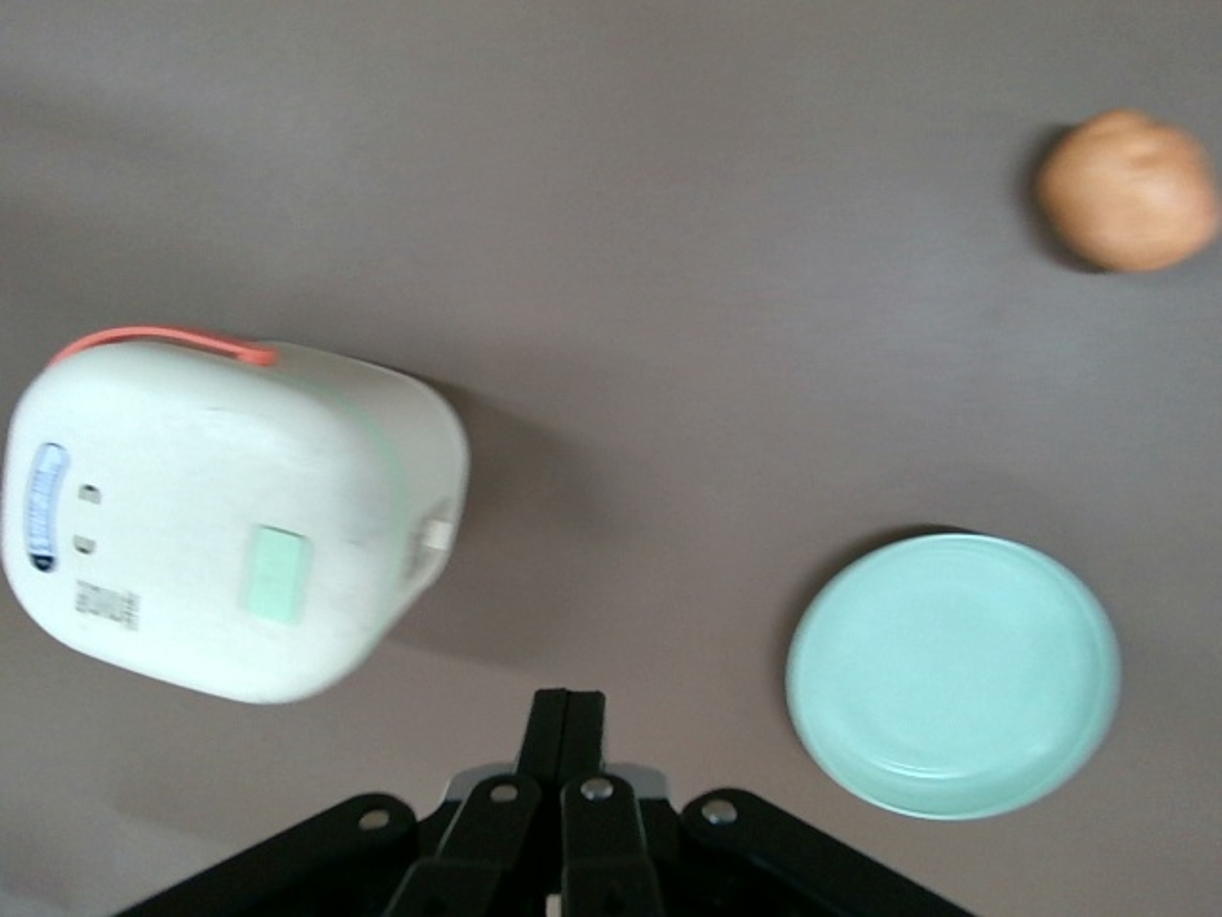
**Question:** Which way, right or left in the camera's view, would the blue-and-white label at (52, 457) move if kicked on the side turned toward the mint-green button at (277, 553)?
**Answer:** left

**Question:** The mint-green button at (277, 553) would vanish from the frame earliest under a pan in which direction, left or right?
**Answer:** right

